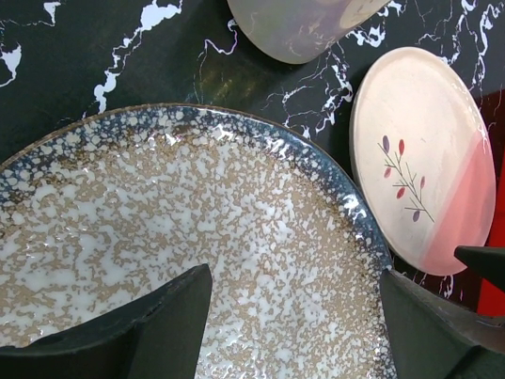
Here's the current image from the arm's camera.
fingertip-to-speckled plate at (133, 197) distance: 100 millimeters
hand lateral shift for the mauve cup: 5 millimeters to the left
